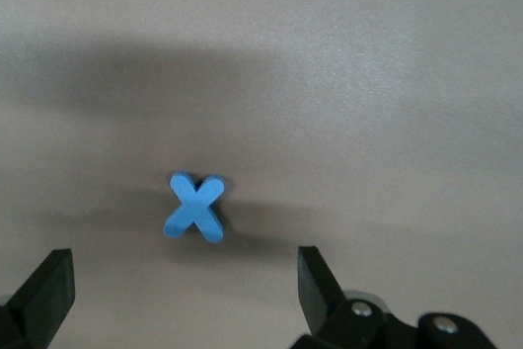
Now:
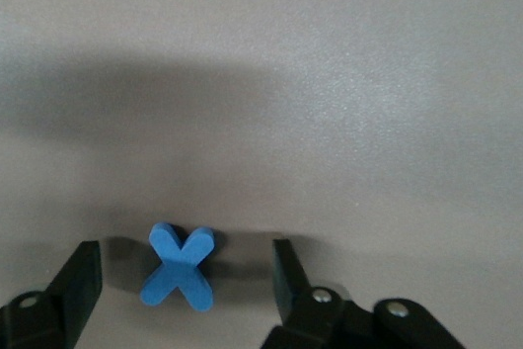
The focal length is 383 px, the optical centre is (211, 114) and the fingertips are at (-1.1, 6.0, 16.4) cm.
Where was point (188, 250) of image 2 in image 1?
[202, 193]
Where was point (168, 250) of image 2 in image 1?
[186, 193]
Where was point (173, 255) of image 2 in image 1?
[190, 197]
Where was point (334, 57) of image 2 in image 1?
[324, 30]
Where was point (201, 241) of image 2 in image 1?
[213, 186]
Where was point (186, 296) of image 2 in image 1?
[200, 229]
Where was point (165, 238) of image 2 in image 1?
[183, 183]
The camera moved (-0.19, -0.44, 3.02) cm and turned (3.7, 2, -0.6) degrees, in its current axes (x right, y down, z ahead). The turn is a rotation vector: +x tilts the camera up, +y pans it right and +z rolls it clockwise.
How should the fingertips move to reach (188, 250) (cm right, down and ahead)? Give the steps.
Same point in image 1: (202, 193)
Lens distortion: small
Without the rotation = (202, 193) rotated by (-3.7, -2, 0.6) degrees = (187, 219)
Shift in y = 219 - 250 = -31 px
Pixels from centre = 219 - 114 = 105 px
Depth = (focal length * move down - pixels from centre * move ahead) / shift = (383 * (-0.44) - 105 * 3.02) / (-31) = (-168.52 - 317.1) / (-31) = -485.62 / (-31) = 15.7 cm
Right of the camera = (x - centre x) * depth / focal length = (188 - 211) * 15.7 / 383 = -0.9 cm
Down from the camera = (y - centre y) * depth / focal length = (250 - 114) * 15.7 / 383 = 5.6 cm
Offset = (right, down, depth) - fingertips = (-0.9, 5.6, 15.7) - (-1.1, 6.0, 16.4) = (0.2, -0.4, -0.7) cm
Between the fingers? yes
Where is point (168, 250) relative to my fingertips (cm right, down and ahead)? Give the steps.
Same point in image 1: (186, 193)
Lens distortion: small
Without the rotation = (186, 193) rotated by (-3.7, -2, 0.6) degrees = (171, 219)
Shift in y = 219 - 250 = -31 px
Pixels from centre = 219 - 114 = 105 px
Depth = (focal length * move down - pixels from centre * move ahead) / shift = (383 * (-0.44) - 105 * 3.02) / (-31) = (-168.52 - 317.1) / (-31) = -485.62 / (-31) = 15.7 cm
Right of the camera = (x - centre x) * depth / focal length = (168 - 211) * 15.7 / 383 = -1.8 cm
Down from the camera = (y - centre y) * depth / focal length = (250 - 114) * 15.7 / 383 = 5.6 cm
Offset = (right, down, depth) - fingertips = (-1.8, 5.6, 15.7) - (-1.1, 6.0, 16.4) = (-0.7, -0.4, -0.7) cm
Between the fingers? yes
